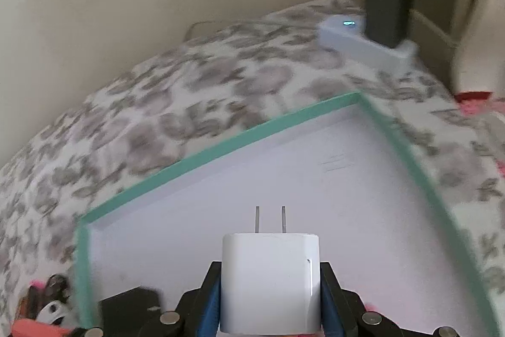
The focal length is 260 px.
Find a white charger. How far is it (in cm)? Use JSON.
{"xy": [270, 271], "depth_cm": 10.0}
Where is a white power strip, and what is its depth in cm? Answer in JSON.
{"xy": [341, 33], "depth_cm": 24.5}
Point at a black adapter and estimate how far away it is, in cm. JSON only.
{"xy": [389, 2], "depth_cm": 17.4}
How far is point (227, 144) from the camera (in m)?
0.209
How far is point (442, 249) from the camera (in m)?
0.157
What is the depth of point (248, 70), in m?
0.285
